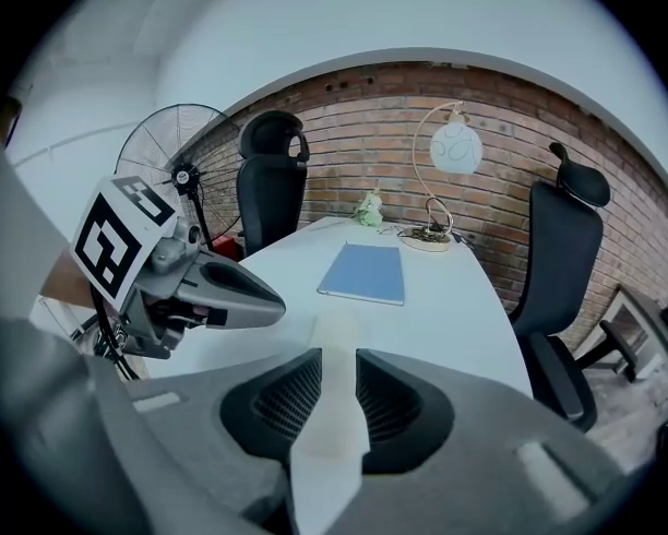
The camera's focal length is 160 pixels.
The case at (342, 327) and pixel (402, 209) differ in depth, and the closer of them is the case at (342, 327).
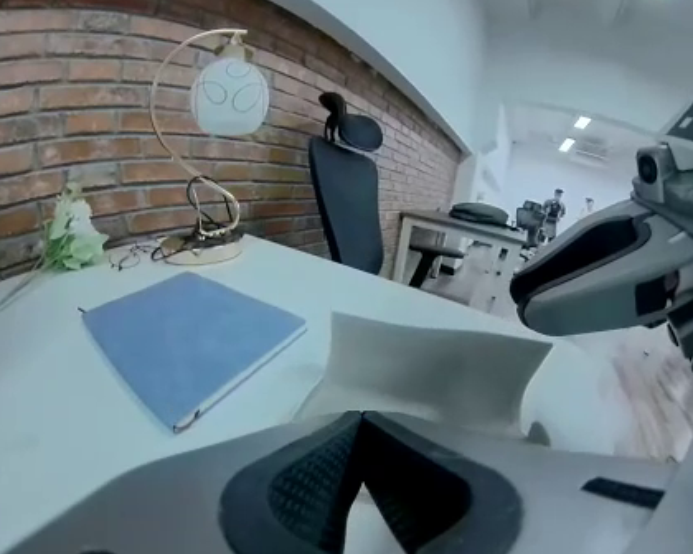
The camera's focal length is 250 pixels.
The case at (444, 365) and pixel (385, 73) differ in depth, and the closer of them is the case at (444, 365).
